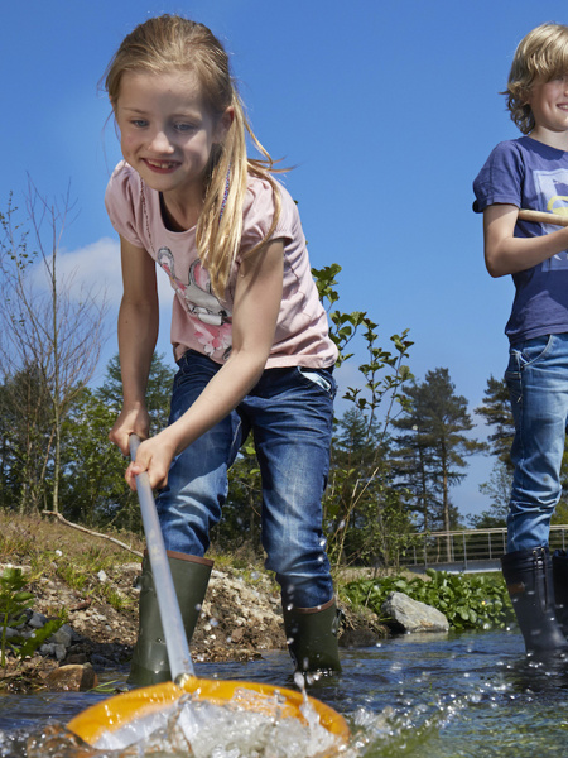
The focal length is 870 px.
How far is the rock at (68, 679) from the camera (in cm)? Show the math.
Opposite edges: (45, 679), (97, 676)
Physical size ~ 16.5 cm
Size in pixels = sqrt((97 - 45)**2 + (679 - 676)**2) = 52 px
Depth = focal length * physical size / size in pixels = 870 * 16.5 / 52 = 276.1 cm
